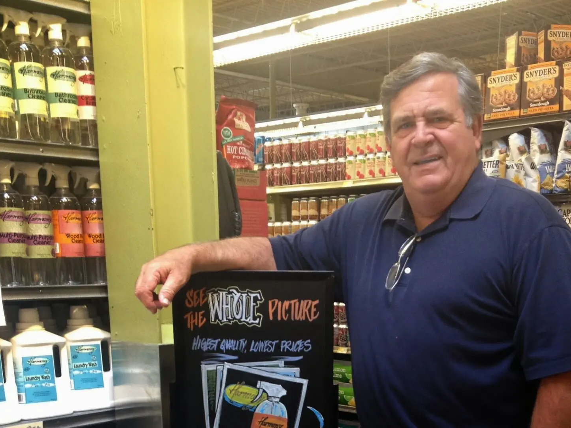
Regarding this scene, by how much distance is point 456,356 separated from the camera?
1523 millimetres

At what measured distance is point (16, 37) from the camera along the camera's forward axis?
82.2 inches

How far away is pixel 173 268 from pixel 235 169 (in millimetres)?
1840

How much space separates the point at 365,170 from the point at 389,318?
3.32 meters

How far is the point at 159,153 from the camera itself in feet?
6.78

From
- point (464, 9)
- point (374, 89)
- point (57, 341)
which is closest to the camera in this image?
point (57, 341)

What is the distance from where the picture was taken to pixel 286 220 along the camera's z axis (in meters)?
5.63

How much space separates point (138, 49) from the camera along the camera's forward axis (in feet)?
6.65

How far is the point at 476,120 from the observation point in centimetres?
174

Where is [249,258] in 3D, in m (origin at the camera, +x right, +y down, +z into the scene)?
(-0.12, 0.15, 1.81)

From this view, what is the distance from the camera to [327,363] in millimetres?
1493

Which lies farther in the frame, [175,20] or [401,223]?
[175,20]

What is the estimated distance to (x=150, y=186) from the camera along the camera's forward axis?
2.02m

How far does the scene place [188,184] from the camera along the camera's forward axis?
2.12m

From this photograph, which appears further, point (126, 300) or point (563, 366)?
point (126, 300)

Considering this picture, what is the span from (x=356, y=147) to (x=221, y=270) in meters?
3.52

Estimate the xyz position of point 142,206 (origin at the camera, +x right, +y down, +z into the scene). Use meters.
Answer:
(-0.53, -0.03, 2.04)

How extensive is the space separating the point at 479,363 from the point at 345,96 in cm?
1294

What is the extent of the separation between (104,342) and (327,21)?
127 inches

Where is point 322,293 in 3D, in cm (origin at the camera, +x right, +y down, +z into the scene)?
(10, 22, 150)

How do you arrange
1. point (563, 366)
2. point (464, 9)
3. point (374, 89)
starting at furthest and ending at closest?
1. point (374, 89)
2. point (464, 9)
3. point (563, 366)

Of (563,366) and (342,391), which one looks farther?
(342,391)

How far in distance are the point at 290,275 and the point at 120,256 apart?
0.90 metres
